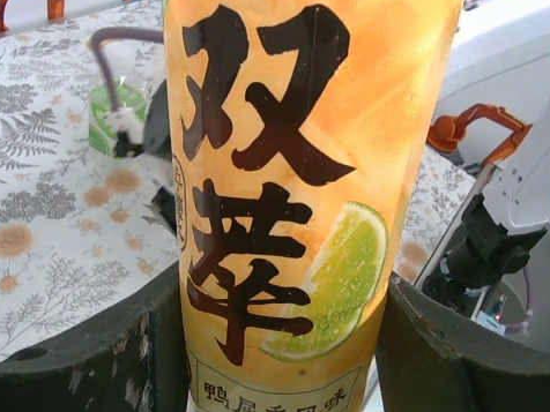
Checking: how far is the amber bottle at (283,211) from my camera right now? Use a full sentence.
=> The estimated depth of the amber bottle at (283,211) from the camera is 8.4 cm.
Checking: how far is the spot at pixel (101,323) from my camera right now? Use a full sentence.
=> The estimated depth of the spot at pixel (101,323) from the camera is 9.3 cm.
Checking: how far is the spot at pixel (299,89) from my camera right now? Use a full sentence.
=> The estimated depth of the spot at pixel (299,89) from the camera is 7.4 cm.
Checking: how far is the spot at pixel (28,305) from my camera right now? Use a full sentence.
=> The estimated depth of the spot at pixel (28,305) from the camera is 44.7 cm.
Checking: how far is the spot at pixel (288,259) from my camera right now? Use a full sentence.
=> The estimated depth of the spot at pixel (288,259) from the camera is 8.9 cm.
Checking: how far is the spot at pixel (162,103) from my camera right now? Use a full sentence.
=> The estimated depth of the spot at pixel (162,103) from the camera is 30.6 cm.
